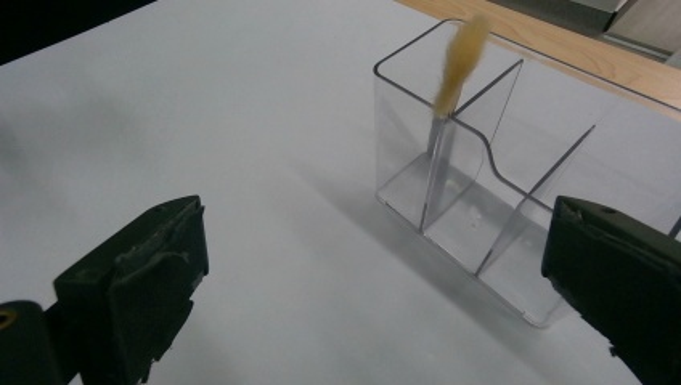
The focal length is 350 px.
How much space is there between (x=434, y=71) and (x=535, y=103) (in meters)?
0.142

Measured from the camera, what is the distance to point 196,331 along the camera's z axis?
199 mm

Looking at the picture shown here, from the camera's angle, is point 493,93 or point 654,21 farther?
point 654,21

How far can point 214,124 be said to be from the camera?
297mm

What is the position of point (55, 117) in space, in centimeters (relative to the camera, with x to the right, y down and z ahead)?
(-26.3, -6.9, 32.0)

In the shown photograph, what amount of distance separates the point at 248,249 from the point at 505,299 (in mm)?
156

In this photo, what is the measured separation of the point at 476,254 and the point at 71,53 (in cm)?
45.3

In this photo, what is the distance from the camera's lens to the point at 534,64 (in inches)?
12.01

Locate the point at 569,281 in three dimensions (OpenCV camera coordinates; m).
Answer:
(0.054, 0.021, 0.082)

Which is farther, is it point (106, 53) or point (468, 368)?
point (106, 53)

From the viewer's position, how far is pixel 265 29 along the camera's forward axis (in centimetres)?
37.6

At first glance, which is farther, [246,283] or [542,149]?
[542,149]

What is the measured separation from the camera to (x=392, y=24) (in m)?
0.363

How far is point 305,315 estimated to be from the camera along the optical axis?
7.82 inches

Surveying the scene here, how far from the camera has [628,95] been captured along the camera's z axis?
30.4 centimetres

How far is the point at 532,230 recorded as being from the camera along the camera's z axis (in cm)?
14.7

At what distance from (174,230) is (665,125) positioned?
330 mm
